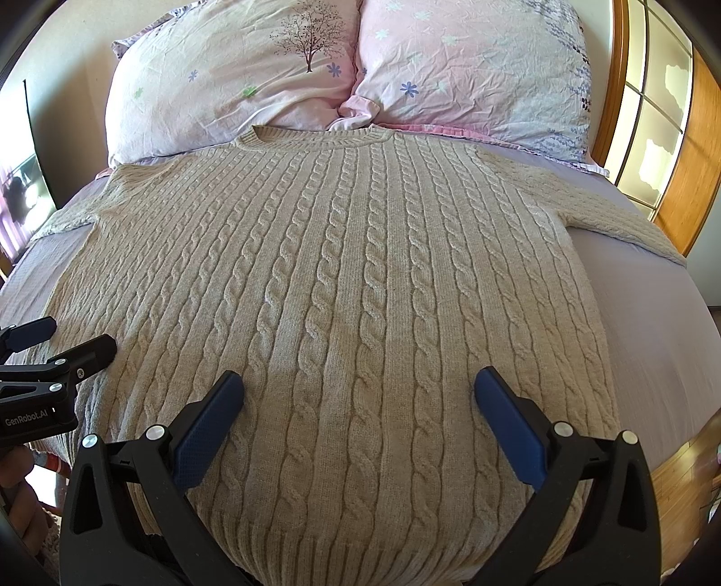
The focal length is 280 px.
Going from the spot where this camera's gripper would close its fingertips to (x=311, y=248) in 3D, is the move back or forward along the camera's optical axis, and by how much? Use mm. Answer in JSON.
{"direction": "forward", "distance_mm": 42}

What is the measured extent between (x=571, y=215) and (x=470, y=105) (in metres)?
0.225

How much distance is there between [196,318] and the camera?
135 mm

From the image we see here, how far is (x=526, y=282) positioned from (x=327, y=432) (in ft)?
0.467

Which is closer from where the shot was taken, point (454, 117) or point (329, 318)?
point (329, 318)

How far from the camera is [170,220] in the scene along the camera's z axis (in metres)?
0.204

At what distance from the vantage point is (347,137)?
326 mm

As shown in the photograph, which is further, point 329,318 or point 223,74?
point 223,74

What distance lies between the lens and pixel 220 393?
0.298 feet

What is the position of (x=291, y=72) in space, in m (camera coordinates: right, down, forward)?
(-0.100, -0.332, 0.305)

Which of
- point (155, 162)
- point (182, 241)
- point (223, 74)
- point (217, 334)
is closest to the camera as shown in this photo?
point (217, 334)

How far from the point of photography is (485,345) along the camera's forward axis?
0.126 m

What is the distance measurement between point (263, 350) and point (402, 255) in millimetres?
98

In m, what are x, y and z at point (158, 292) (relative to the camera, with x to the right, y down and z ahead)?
(-0.131, -0.002, 0.148)

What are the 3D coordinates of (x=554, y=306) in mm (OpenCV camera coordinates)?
(120, 7, 139)

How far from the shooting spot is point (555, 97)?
0.854ft

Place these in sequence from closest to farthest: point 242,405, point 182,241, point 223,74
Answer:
point 242,405
point 182,241
point 223,74

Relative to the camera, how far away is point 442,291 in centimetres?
14.8

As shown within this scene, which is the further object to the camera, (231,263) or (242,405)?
(231,263)

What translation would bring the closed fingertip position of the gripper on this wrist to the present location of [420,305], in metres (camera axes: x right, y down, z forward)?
(0.031, -0.032, 0.013)

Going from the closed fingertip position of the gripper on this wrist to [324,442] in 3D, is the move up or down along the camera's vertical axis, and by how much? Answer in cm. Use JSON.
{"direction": "down", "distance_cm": 2.2}

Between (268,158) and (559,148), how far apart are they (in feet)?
1.483

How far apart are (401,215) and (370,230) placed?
0.100 ft

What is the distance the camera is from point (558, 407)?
10.0 cm

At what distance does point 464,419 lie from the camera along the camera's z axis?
0.337ft

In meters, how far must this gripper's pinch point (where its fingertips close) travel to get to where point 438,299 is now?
0.056

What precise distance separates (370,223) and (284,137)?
260 millimetres
